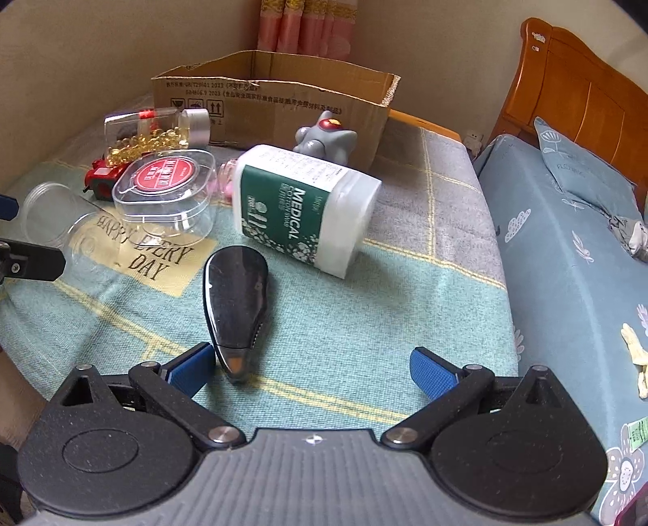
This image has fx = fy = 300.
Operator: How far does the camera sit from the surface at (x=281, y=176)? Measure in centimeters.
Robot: Looks like 15.7 centimeters.
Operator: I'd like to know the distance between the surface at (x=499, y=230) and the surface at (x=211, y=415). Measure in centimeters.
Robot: Close to 99.2 centimeters.
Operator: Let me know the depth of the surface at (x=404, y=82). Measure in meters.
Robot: Its depth is about 1.121 meters.
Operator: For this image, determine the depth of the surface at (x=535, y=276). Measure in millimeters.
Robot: Its depth is about 576 millimeters.
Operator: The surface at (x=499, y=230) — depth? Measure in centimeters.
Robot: Around 82.1 centimeters.
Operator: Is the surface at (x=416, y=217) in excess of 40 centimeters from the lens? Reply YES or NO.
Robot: NO
